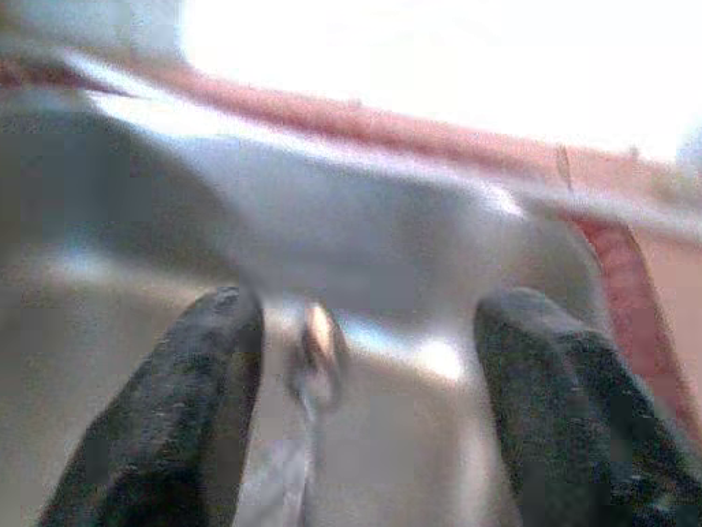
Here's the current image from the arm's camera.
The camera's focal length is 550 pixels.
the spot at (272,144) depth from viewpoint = 330 mm.
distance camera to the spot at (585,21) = 344 mm.
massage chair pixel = No massage chair visible.
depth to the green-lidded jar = Not visible.
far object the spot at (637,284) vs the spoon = The spoon.
